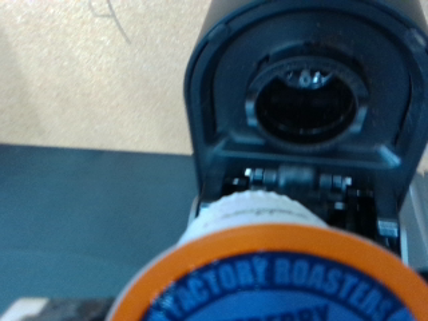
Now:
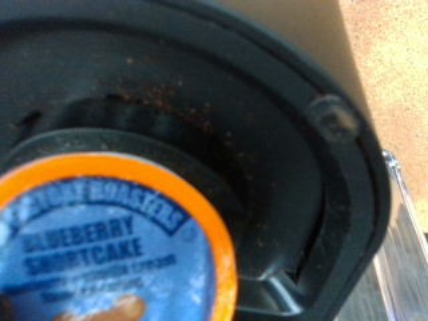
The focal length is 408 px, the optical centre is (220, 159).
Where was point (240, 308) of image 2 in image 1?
[362, 165]
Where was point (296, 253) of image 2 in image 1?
[394, 127]
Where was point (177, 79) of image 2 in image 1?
[338, 31]
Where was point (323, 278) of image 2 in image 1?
[411, 137]
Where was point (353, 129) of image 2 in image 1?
[423, 44]
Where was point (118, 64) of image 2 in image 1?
[312, 27]
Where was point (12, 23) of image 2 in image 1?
[277, 12]
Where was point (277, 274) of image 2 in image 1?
[383, 143]
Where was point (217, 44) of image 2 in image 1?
[363, 12]
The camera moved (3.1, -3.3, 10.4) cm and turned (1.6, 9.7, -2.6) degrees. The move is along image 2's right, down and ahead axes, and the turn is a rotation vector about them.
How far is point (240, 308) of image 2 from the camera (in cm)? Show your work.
Match in image 1: (362, 165)
Lens distortion: small
Without the rotation = (362, 165) rotated by (-1.6, -9.7, 2.6) degrees = (288, 181)
Shift in y = 181 - 308 = -127 px
Pixels from centre = 181 - 159 = 22 px
Depth = (focal length * move down - pixels from centre * move ahead) / shift = (408 * (-3.3) - 22 * 10.4) / (-127) = (-1346.4 - 228.8) / (-127) = -1575.2 / (-127) = 12.4 cm
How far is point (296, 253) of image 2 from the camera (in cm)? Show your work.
Match in image 1: (394, 127)
Lens distortion: small
Without the rotation = (394, 127) rotated by (-1.6, -9.7, 2.6) degrees = (318, 146)
Shift in y = 146 - 253 = -107 px
Pixels from centre = 146 - 159 = -13 px
Depth = (focal length * move down - pixels from centre * move ahead) / shift = (408 * (-3.3) - (-13) * 10.4) / (-107) = (-1346.4 - (-135.2)) / (-107) = -1211.2 / (-107) = 11.3 cm
